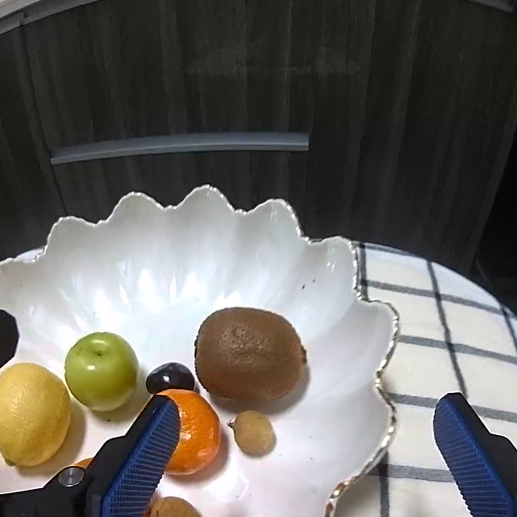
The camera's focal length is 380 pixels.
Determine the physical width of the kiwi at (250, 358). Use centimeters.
Measured across, the kiwi at (250, 358) comes to 6.4 cm.
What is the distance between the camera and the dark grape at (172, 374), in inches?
The z-distance from the camera to the dark grape at (172, 374) is 8.3 in.
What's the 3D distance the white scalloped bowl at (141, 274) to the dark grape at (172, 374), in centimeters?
From the white scalloped bowl at (141, 274) to the dark grape at (172, 374) it is 11.0 cm.
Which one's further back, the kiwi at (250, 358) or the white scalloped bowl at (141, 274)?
Depth comparison of the kiwi at (250, 358) and the white scalloped bowl at (141, 274): the farther is the white scalloped bowl.
